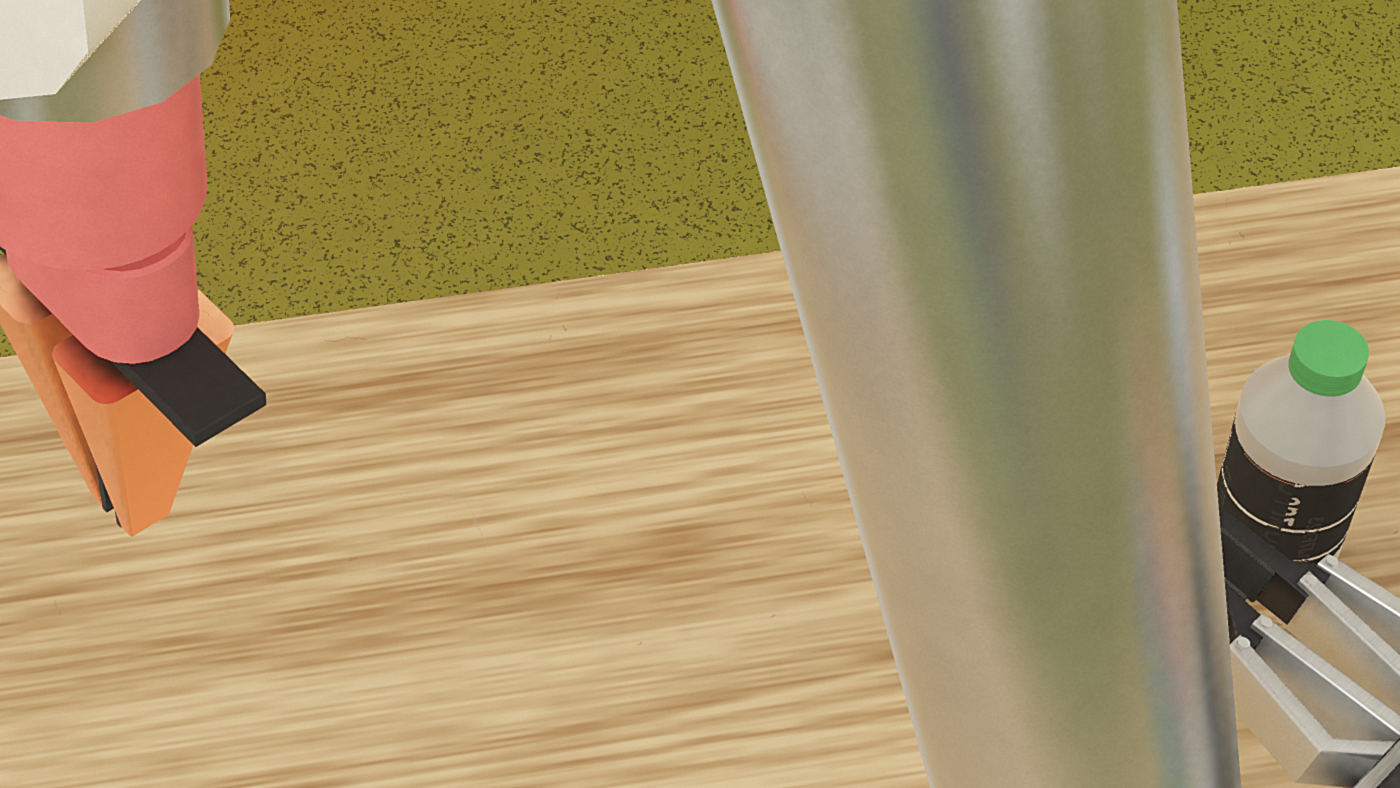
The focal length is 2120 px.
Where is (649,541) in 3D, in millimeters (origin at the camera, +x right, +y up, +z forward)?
(-23, -68, 981)

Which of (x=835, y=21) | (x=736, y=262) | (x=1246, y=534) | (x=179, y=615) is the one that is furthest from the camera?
(x=736, y=262)

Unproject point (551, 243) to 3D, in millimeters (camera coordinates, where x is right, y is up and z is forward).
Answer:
(-141, 143, 2012)

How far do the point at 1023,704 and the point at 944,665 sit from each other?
1.8cm

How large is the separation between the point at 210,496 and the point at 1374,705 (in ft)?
1.775

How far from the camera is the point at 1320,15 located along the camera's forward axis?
2164mm

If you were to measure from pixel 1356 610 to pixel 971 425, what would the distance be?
46.5cm

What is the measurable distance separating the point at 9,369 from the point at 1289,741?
25.63 inches

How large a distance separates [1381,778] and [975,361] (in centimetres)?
44.1

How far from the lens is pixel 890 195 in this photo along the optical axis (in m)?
0.340

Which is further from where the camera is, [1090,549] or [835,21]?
[1090,549]

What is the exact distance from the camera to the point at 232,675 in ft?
3.101

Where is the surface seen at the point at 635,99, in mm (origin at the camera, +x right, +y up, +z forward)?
(-65, 296, 2127)

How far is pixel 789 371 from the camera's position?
40.93 inches

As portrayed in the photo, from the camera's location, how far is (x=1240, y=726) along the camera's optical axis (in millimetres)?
910

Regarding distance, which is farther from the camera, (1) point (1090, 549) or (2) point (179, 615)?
(2) point (179, 615)

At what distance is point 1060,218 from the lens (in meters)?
0.342

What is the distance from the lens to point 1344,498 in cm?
90.2

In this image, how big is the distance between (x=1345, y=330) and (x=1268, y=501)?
0.084 metres

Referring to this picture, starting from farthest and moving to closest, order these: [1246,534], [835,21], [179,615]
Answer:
[179,615], [1246,534], [835,21]

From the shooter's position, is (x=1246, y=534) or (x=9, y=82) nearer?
(x=9, y=82)

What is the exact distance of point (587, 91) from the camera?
2.137m

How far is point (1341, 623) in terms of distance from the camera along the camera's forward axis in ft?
2.535
